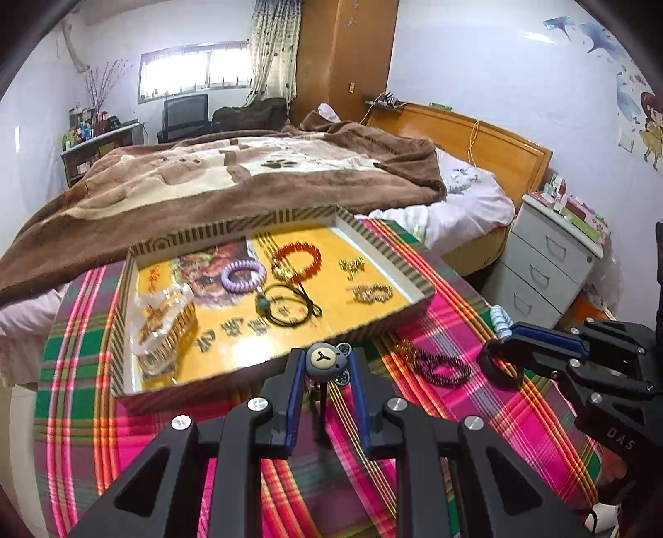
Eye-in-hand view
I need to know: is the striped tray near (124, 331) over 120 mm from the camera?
Yes
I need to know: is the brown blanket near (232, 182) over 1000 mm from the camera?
No
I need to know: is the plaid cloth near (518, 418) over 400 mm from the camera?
No
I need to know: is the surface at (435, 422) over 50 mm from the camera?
Yes
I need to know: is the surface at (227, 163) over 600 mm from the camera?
Yes
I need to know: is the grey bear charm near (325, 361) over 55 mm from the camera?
Yes
